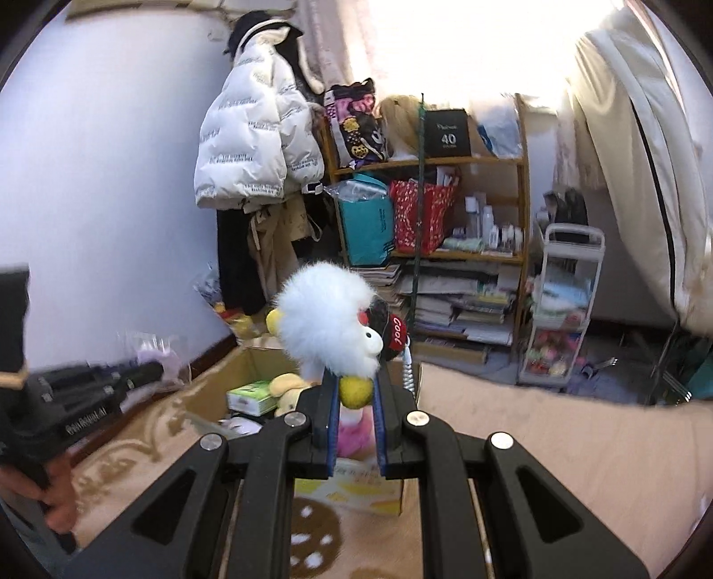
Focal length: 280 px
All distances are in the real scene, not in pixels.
- Distance between the spot at pixel (436, 437) and the spot at pixel (454, 268) please
- 38.4 inches
- Distance between the spot at pixel (517, 220) and the spot at pixel (293, 92) please
- 38.3 inches
- Distance between the spot at pixel (358, 303) and the spot at pixel (576, 329) please
- 32.9 inches
- The spot at pixel (409, 177) or the spot at pixel (576, 329), farther from camera?
- the spot at pixel (409, 177)
- The spot at pixel (293, 92) or the spot at pixel (436, 437): which one is nearer the camera?
- the spot at pixel (436, 437)
